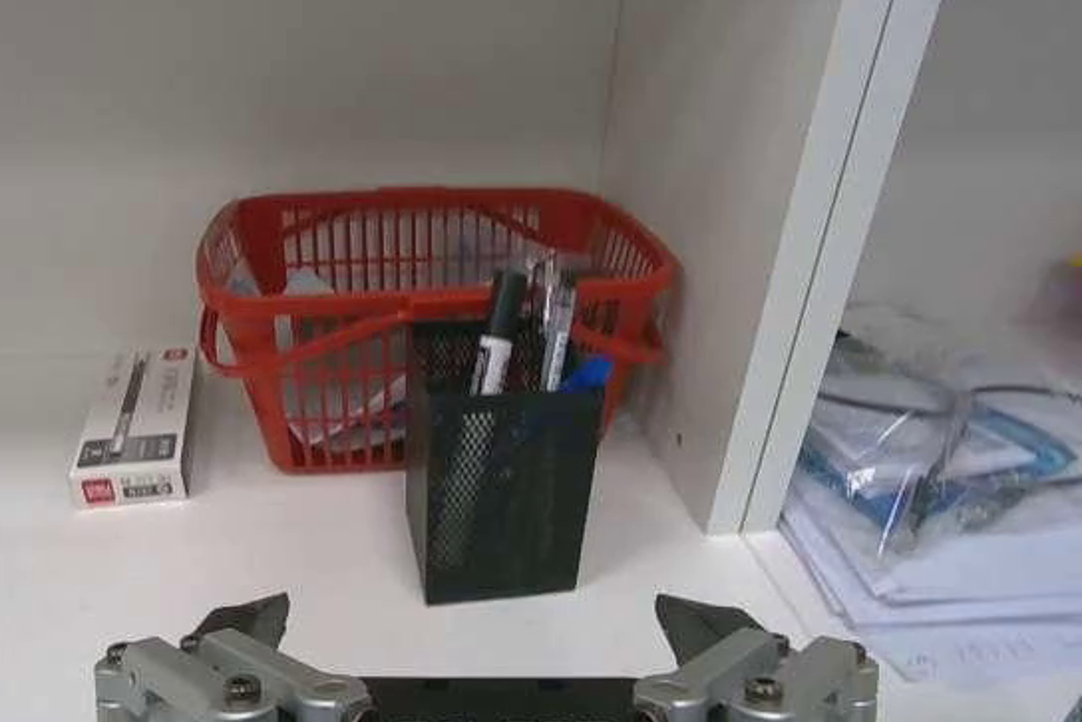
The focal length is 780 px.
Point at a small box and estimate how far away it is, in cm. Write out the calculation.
Pixel: (132, 428)
Edge pixels: (83, 423), (189, 431)
Size in pixels = sqrt((189 - 83)^2 + (431 - 423)^2) = 106 px
Real size ≈ 6.1 cm
Depth = focal length * real size / size in pixels = 780 * 6.1 / 106 = 44.9 cm
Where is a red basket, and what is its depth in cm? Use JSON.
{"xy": [428, 297], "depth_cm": 36.1}
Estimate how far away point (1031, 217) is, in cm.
58.2
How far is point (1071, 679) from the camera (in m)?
0.32
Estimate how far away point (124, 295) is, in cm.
54.8
